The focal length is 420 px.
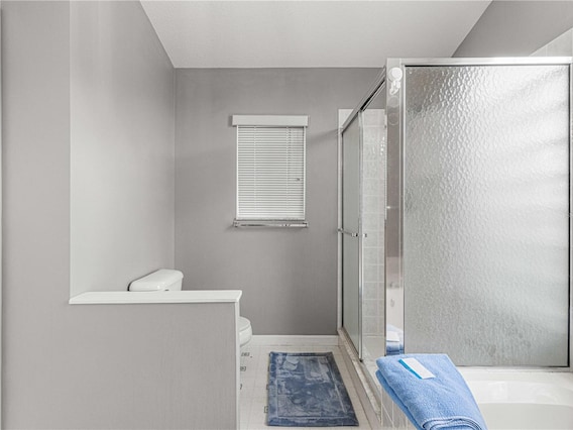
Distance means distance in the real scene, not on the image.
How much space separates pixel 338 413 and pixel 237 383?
35.8 inches

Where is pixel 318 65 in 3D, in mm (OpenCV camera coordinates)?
(266, -1261, 3539)

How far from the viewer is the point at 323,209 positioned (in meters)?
3.62

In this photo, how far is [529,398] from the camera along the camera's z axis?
168 cm

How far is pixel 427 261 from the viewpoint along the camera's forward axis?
1.83 meters

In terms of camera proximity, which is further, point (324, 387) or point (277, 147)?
point (277, 147)

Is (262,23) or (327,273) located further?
(327,273)

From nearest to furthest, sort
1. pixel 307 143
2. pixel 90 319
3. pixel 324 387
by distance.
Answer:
pixel 90 319 → pixel 324 387 → pixel 307 143

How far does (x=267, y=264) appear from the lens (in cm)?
361

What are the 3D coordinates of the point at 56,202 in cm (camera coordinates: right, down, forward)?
(-95, -5, 171)

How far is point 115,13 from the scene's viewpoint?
7.20 ft

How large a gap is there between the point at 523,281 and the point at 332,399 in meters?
1.34

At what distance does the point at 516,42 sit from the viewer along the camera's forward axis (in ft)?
7.60

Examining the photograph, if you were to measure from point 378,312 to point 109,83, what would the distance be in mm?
1935

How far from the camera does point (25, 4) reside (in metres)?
1.71

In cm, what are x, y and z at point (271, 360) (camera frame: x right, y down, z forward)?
(-11, 112, 322)

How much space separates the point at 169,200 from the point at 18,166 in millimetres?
1727

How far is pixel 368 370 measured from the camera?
2479 millimetres

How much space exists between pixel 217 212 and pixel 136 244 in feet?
3.69

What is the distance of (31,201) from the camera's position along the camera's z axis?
1707 mm

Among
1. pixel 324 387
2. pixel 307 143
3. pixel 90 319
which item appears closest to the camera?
pixel 90 319

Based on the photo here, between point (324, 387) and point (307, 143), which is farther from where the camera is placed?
point (307, 143)

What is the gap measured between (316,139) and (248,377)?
6.46 feet
